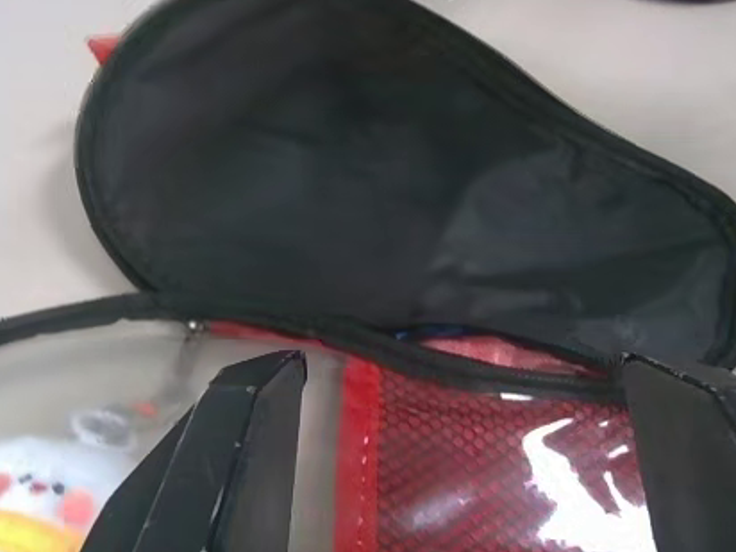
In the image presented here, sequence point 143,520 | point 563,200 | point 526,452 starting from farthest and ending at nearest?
point 563,200
point 526,452
point 143,520

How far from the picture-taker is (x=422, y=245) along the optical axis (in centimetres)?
25.7

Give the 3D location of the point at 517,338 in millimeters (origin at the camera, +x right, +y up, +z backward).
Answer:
(48, -20, -223)

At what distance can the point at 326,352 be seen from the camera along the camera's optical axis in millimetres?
233

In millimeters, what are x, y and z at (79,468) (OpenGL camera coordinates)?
(-80, -53, -195)

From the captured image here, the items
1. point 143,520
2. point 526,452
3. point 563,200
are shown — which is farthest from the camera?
point 563,200

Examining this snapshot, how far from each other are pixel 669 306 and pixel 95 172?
0.218 meters

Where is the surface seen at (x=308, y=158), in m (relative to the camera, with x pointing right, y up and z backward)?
(-0.024, 0.046, -0.284)

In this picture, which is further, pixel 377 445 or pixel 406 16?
pixel 406 16

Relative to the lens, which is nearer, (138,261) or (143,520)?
(143,520)

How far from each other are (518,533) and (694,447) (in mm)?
117

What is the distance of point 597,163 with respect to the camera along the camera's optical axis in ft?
0.913

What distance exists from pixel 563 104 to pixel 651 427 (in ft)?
0.741

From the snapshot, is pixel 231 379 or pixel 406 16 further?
pixel 406 16

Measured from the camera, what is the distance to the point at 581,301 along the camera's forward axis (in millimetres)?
236

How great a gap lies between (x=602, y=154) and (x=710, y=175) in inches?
2.10

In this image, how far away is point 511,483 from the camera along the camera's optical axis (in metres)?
0.195

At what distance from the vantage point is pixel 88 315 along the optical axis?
0.781ft

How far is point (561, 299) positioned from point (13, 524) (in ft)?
0.572

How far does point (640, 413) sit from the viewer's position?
0.097m

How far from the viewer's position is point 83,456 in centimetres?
20.1

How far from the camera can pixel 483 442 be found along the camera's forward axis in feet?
0.668

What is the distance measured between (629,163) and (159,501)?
0.824 feet
